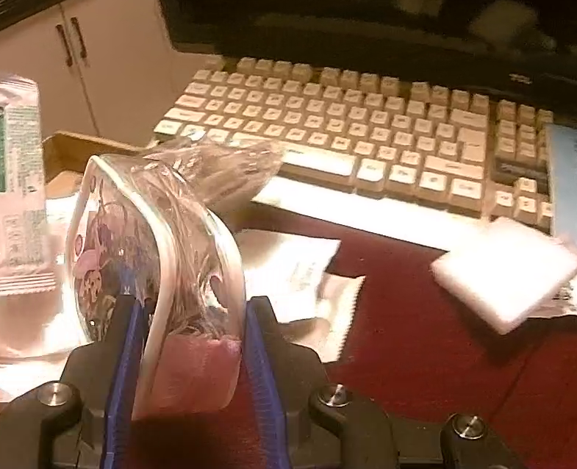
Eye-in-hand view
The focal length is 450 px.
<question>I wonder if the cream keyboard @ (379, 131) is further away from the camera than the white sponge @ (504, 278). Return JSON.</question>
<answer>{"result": true}</answer>
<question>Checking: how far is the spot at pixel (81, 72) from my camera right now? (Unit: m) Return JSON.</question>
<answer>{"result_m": 1.111}</answer>
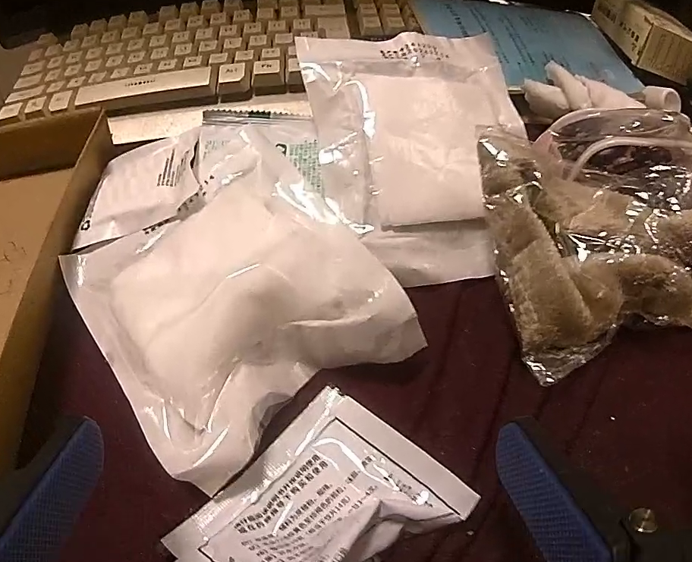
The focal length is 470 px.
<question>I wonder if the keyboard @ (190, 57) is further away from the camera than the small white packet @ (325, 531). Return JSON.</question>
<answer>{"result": true}</answer>
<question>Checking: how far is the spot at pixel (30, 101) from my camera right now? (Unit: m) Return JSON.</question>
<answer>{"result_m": 0.279}</answer>
